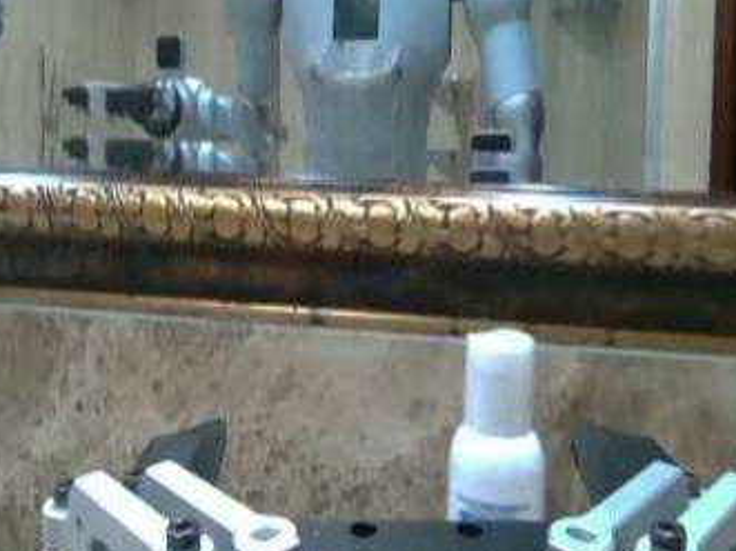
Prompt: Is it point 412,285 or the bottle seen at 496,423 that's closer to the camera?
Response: bottle seen at 496,423

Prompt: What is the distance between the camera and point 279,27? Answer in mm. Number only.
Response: 1257

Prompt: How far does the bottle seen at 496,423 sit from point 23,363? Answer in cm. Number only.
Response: 26.8

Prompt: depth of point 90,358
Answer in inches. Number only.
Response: 15.7

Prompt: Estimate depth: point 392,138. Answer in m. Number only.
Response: 1.187

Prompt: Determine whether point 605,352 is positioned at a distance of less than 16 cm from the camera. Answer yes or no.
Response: No.

